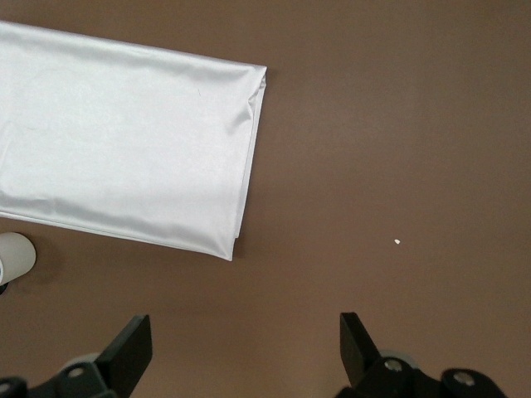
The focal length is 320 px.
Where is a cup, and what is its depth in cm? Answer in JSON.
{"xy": [17, 250], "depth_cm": 58.9}
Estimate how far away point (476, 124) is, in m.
0.557
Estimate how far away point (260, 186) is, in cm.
58.8
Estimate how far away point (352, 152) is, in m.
0.572
